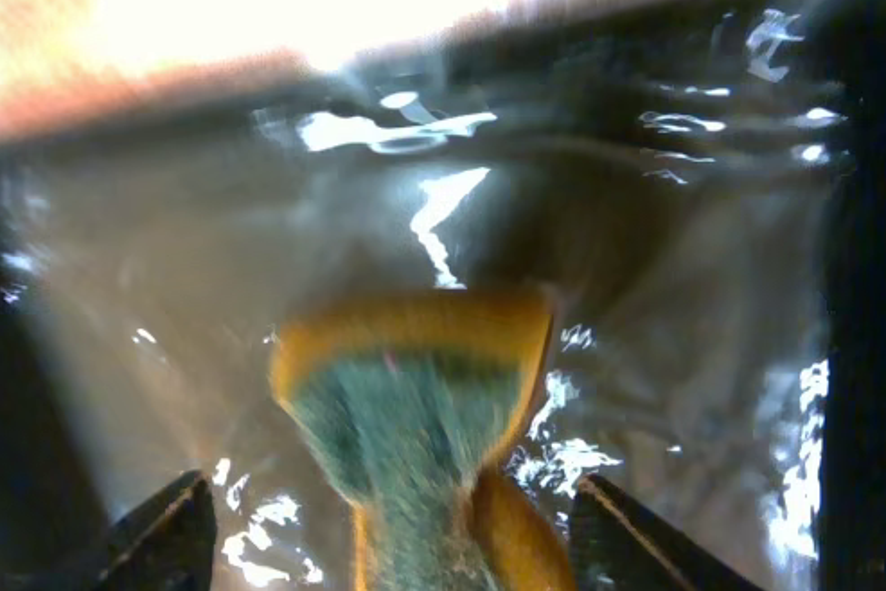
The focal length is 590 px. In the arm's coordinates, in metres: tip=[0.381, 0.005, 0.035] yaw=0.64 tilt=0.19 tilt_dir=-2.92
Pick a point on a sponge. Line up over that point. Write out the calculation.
Sponge: at (423, 392)
Where the gripper would land: (422, 379)
Offset right in the picture: about 0.004 m
Offset up in the picture: about 0.013 m, after correcting for the viewing angle (in raw pixels, the point is below the landing spot)
Picture right, in the arm's axes = (cos(yaw), sin(yaw)) = (cos(0.64), sin(0.64)) = (0.802, 0.597)
Picture up, in the arm's axes = (-sin(yaw), cos(yaw)) = (-0.597, 0.802)
Move = offset right * picture right + offset up * picture up = 0.004 * (0.802, 0.597) + 0.013 * (-0.597, 0.802) = (-0.005, 0.013) m
Goal = tip + move = (0.381, 0.005) + (-0.005, 0.013) = (0.376, 0.018) m
Length of the move = sqrt((-0.005)^2 + 0.013^2) = 0.014 m
Lined up already (within 0.02 m)? 0.014 < 0.02, so yes
